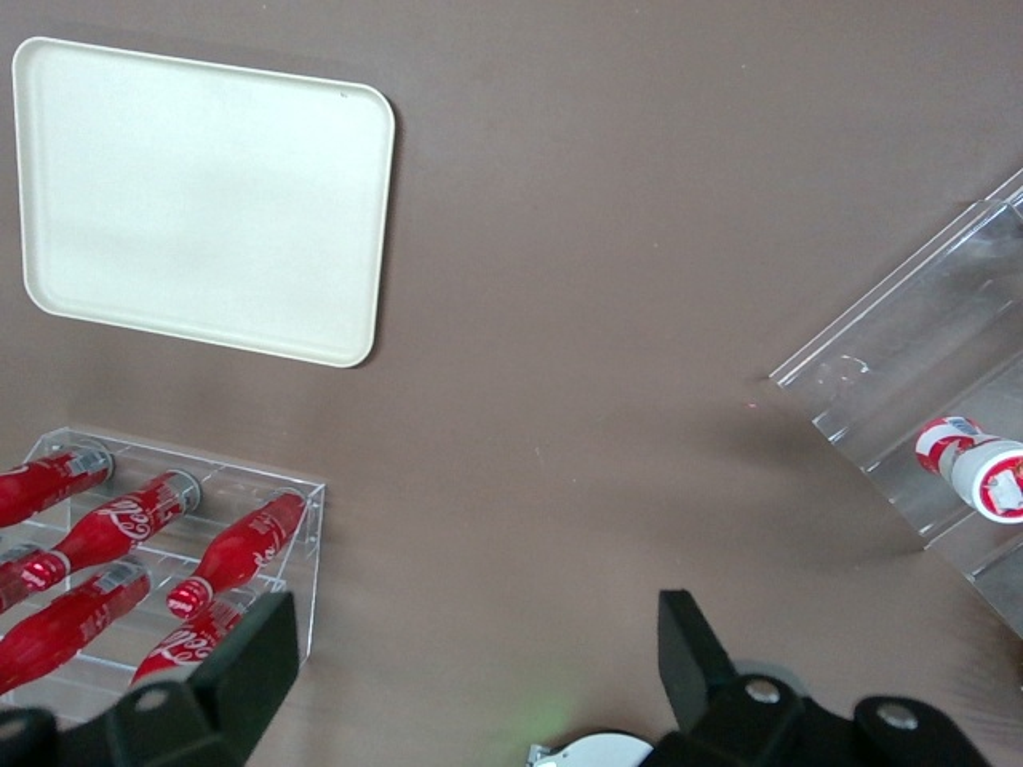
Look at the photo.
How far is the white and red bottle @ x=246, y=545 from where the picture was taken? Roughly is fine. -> 0.54 m
